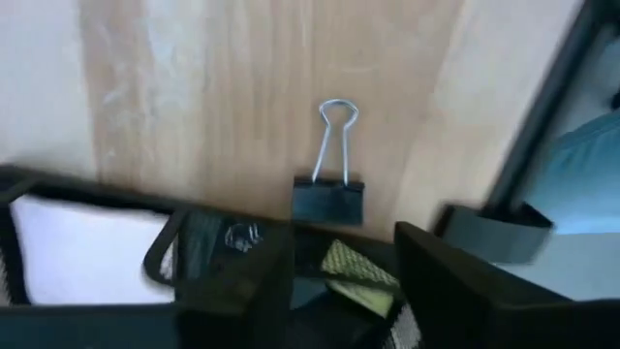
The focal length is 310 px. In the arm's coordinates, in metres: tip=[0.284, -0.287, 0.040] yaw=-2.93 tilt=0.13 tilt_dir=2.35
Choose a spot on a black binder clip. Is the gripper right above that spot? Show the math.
Black binder clip: at (327, 199)
Going straight down, the gripper lands at: (330, 187)
Gap right in the image: about 0.000 m
Gap up in the image: about -0.006 m
Image right, in the arm's axes = (cos(yaw), sin(yaw)) = (cos(-2.93), sin(-2.93)) = (-0.978, -0.210)
Image up, in the arm's axes = (-sin(yaw), cos(yaw)) = (0.210, -0.978)
Move = gap right * image right + gap up * image up = 0.000 * (-0.978, -0.210) + (-0.006) * (0.210, -0.978) = (-0.001, 0.006) m
Goal = tip + move = (0.284, -0.287) + (-0.001, 0.006) = (0.283, -0.281) m
Distance to move = sqrt((-0.001)^2 + 0.006^2) = 0.006 m
Lined up (within 0.02 m)? 0.006 < 0.02, so yes
